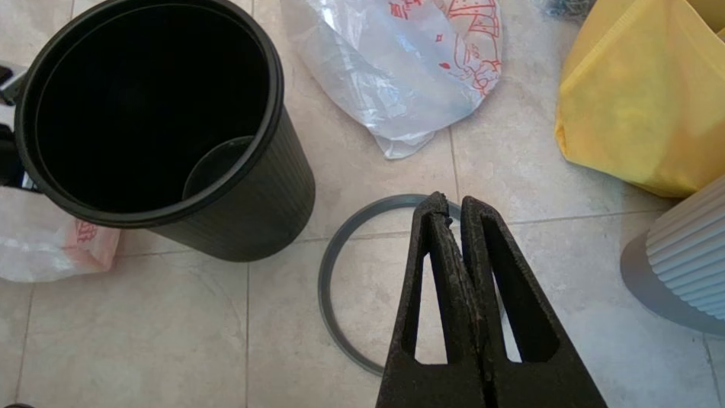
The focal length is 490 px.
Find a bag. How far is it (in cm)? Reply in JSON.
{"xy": [392, 25], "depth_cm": 58.9}
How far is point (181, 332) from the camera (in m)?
0.63
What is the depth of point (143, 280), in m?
0.65
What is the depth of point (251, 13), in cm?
74.8
